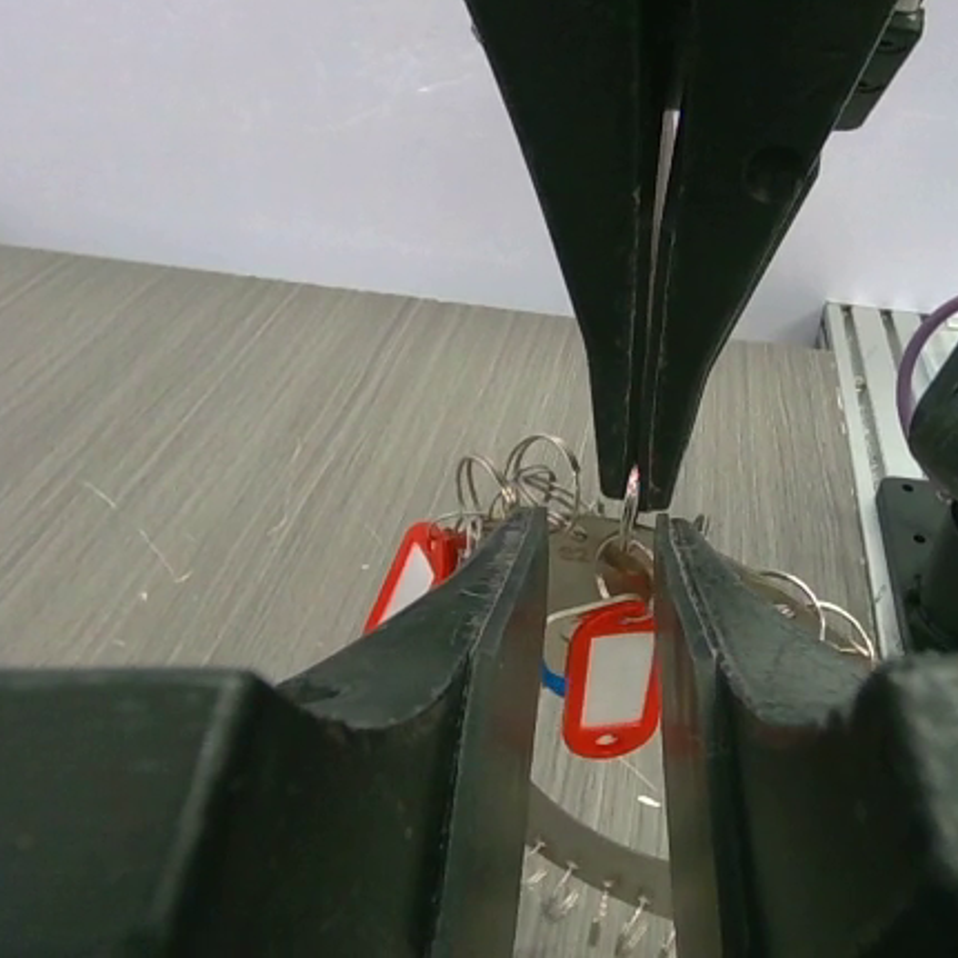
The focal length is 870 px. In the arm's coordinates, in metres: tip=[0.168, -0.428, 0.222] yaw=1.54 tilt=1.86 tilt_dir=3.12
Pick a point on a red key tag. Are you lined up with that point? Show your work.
Red key tag: pixel (612, 674)
Going straight down, the gripper lands at: (596, 527)
Error right in the picture ≈ 0.005 m
Error up in the picture ≈ 0.010 m, after correcting for the viewing angle (in raw pixels, the point is below the landing spot)
Picture right, in the arm's axes = (cos(yaw), sin(yaw)) = (cos(1.54), sin(1.54)) = (0.031, 1.000)
Picture up, in the arm's axes = (-sin(yaw), cos(yaw)) = (-1.000, 0.031)
Move = error right * picture right + error up * picture up = 0.005 * (0.031, 1.000) + 0.010 * (-1.000, 0.031) = (-0.010, 0.005) m
New position = tip + move = (0.168, -0.428) + (-0.010, 0.005) = (0.158, -0.423) m
Distance to move = sqrt((-0.010)^2 + 0.005^2) = 0.011 m
Lined up (within 0.02 m)? 0.011 < 0.02, so yes
